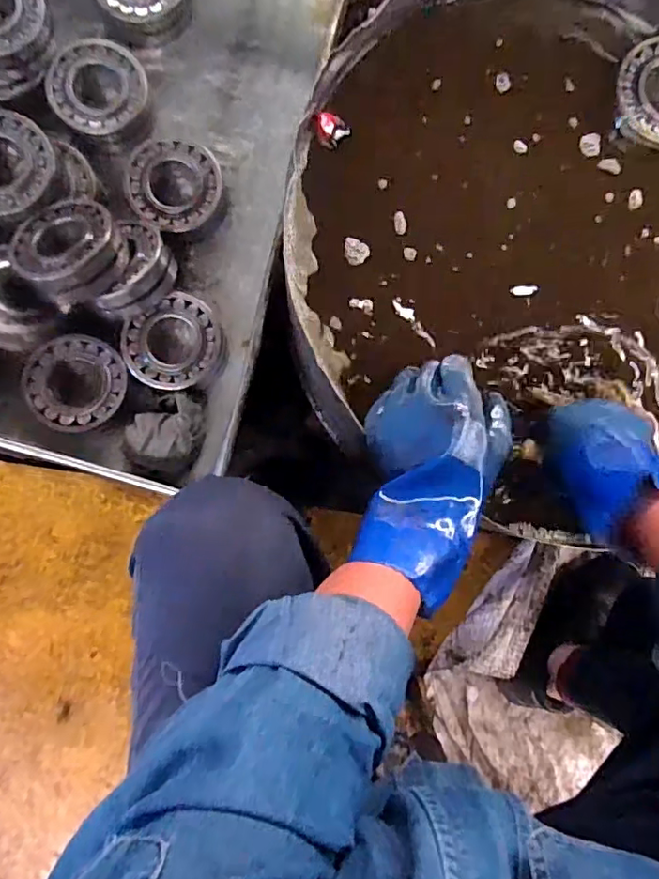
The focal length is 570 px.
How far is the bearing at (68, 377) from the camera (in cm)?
65.8
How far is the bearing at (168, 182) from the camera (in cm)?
69.3
